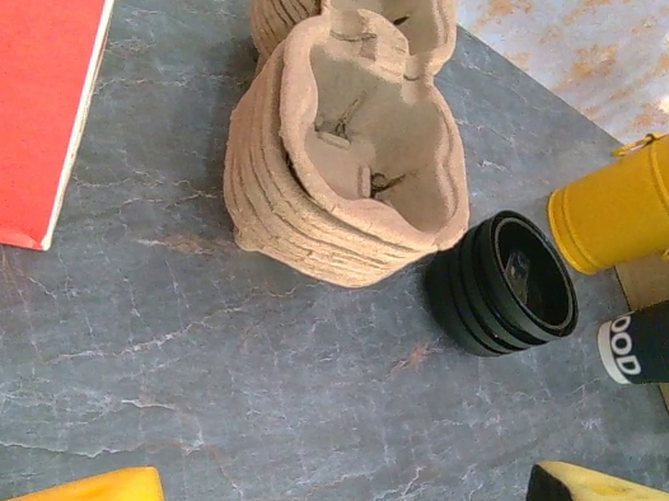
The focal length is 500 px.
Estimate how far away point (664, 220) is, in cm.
40.9
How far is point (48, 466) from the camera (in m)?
0.201
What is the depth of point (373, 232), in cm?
20.6
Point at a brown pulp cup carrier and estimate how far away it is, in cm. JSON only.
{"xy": [346, 176], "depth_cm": 26.1}
